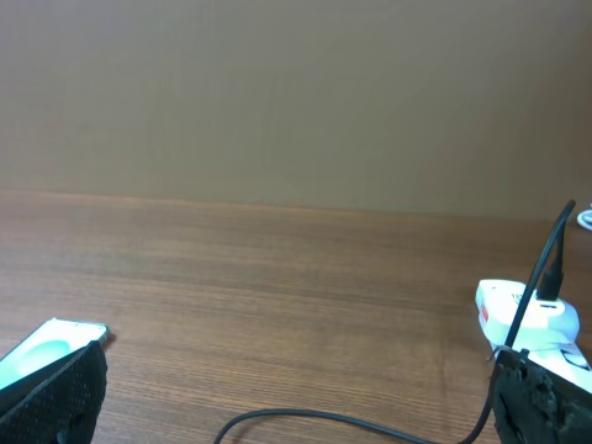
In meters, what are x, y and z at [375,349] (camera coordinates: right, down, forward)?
(0.072, 0.115, 0.360)

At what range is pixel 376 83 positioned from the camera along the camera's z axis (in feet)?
1.808

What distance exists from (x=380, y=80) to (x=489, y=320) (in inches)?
13.95

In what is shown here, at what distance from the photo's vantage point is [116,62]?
59.4 centimetres

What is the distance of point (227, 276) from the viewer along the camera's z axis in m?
0.467

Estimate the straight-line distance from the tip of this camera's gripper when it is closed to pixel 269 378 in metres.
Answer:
0.255

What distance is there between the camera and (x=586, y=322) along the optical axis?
392 millimetres

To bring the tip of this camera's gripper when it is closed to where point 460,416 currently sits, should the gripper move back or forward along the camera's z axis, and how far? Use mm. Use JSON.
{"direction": "forward", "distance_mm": 202}

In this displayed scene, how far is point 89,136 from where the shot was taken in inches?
25.78

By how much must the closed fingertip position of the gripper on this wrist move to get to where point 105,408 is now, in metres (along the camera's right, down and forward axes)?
(-0.146, 0.108, 0.209)

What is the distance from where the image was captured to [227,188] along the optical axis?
0.659 meters

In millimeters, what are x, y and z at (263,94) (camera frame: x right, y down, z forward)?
(-47, -186, 582)

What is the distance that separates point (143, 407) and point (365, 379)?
0.176m

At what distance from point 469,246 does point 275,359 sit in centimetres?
32.3

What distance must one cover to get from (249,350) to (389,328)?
135mm

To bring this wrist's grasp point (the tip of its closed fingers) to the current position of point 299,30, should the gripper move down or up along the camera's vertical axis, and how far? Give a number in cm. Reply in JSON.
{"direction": "up", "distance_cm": 29.3}

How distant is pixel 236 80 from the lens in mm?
580

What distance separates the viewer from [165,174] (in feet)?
2.180

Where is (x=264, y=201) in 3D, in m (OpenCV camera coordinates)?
(-0.051, -0.033, 0.659)

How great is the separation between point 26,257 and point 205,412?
0.360 meters

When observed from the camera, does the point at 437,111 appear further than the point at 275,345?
Yes

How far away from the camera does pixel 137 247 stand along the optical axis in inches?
20.94

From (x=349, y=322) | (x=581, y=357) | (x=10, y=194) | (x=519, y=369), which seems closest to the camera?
(x=519, y=369)

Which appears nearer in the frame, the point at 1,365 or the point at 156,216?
the point at 1,365

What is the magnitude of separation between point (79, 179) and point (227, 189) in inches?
10.48

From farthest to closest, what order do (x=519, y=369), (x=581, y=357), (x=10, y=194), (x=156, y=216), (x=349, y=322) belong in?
(x=10, y=194), (x=156, y=216), (x=349, y=322), (x=581, y=357), (x=519, y=369)

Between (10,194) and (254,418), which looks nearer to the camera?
(254,418)
